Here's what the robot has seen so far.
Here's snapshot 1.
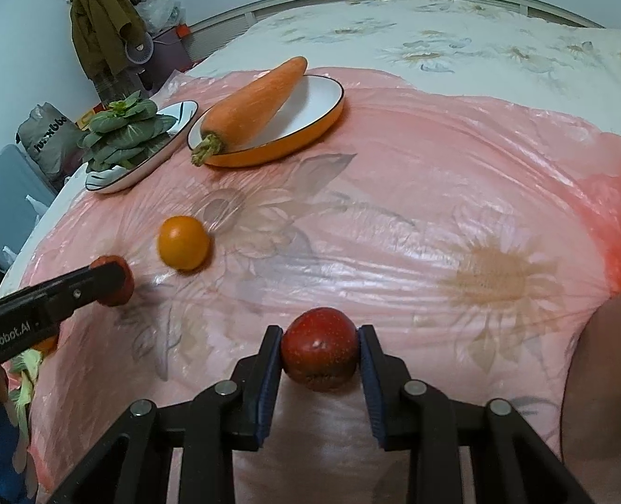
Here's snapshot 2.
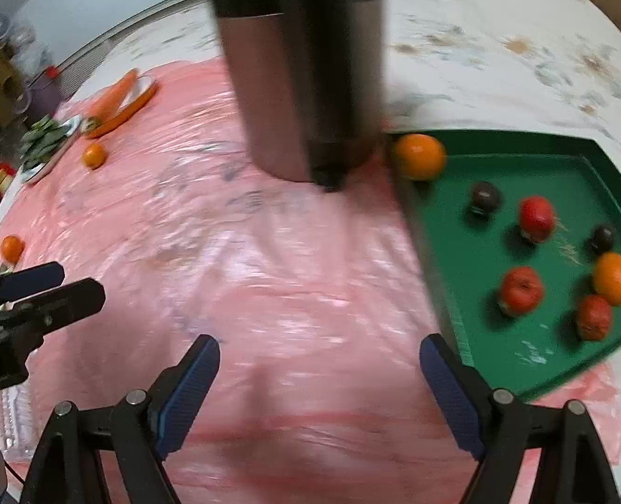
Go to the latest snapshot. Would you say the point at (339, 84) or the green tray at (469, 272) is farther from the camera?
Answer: green tray at (469, 272)
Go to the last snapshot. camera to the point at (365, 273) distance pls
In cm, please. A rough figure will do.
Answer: 19
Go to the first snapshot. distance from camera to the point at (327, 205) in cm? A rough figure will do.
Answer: 19
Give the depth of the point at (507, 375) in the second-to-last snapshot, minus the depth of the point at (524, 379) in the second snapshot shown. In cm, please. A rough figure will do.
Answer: -3
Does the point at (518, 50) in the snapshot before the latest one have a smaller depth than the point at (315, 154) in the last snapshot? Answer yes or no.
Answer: No.
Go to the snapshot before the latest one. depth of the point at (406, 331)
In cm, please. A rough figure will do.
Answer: 13
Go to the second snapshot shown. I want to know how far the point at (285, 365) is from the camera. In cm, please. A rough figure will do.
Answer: 16
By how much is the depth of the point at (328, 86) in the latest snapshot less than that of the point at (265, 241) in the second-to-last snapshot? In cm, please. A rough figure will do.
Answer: 6
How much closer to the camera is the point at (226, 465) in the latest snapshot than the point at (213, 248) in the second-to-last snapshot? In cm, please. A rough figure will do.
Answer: 6
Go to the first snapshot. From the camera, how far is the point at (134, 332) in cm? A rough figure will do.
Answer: 16
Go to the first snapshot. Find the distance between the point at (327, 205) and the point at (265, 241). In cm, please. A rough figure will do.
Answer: 5
